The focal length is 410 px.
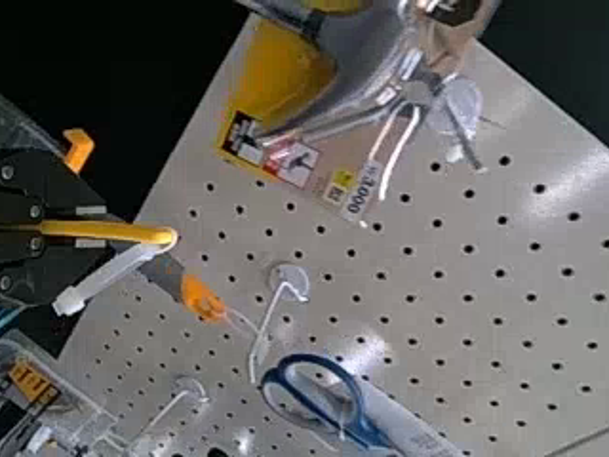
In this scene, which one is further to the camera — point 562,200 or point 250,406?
point 250,406

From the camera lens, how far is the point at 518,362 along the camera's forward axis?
0.329 meters

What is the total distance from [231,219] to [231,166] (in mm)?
44

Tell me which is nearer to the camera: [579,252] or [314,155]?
[314,155]

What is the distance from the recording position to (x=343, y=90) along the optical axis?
0.184 m

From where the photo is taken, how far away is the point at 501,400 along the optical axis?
0.348m

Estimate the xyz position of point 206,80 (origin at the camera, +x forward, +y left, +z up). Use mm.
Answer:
(307, 75, 112)

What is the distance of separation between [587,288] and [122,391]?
0.447 metres

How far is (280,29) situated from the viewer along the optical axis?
19.4cm

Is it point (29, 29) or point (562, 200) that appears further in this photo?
point (29, 29)

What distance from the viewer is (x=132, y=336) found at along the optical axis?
0.405 meters

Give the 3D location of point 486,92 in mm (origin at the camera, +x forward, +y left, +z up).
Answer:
(256, -109, 82)

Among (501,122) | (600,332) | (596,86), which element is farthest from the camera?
(600,332)

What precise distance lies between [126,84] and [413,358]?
326 millimetres

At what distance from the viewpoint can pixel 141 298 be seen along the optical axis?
38.1 centimetres

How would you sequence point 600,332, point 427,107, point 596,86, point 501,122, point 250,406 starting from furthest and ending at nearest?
point 250,406 > point 600,332 > point 596,86 > point 501,122 > point 427,107

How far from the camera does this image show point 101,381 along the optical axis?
44.8 cm

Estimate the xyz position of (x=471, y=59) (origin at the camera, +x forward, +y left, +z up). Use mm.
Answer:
(251, -98, 100)

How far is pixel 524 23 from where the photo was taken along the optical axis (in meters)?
0.276

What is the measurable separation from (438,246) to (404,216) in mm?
34

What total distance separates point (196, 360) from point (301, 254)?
0.167 m

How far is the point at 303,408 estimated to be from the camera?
394mm

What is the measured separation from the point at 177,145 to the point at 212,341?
188 mm
